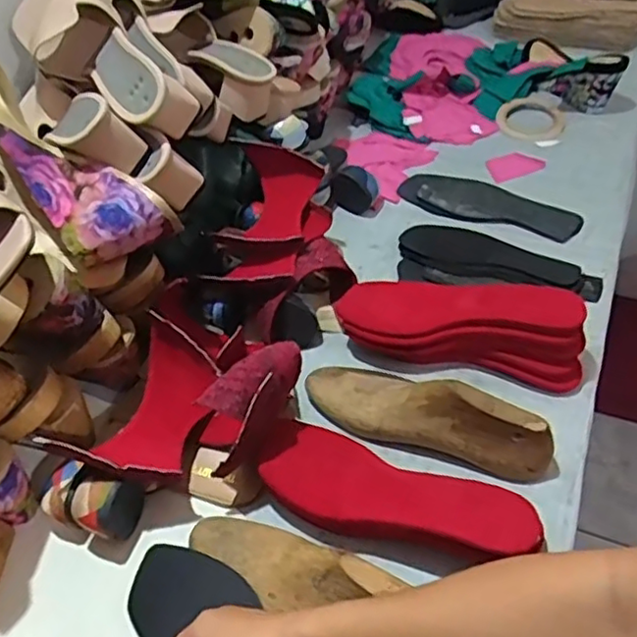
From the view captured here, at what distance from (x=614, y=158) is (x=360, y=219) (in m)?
0.398

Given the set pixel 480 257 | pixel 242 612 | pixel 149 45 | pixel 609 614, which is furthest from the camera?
pixel 480 257

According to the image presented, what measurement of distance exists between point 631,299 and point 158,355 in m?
1.489

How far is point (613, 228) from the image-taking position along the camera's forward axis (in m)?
0.828

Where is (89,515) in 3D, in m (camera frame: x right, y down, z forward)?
(-0.190, 0.164, 0.534)

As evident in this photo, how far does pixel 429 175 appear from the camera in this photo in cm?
94.0

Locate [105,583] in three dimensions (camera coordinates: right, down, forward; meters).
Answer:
(-0.183, 0.228, 0.552)

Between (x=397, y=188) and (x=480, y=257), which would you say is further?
(x=397, y=188)

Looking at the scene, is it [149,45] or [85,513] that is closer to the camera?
[85,513]

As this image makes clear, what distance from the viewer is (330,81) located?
1.016 m

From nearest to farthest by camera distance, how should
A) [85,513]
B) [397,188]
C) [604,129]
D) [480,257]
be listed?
[85,513]
[480,257]
[397,188]
[604,129]

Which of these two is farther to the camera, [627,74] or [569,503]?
[627,74]

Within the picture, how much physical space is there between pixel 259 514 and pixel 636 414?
1.535 meters

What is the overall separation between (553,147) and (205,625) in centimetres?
82.7

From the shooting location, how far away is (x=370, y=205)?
2.898 feet

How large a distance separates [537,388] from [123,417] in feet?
1.395

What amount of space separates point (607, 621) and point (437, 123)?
0.837 m

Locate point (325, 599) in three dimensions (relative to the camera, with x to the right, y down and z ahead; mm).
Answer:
(5, 209, 477)

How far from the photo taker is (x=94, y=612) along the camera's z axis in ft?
1.764

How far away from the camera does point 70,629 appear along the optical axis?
52.9 cm

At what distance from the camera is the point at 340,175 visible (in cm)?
86.6

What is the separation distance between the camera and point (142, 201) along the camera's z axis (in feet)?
1.891

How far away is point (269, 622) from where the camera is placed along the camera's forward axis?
16.50 inches
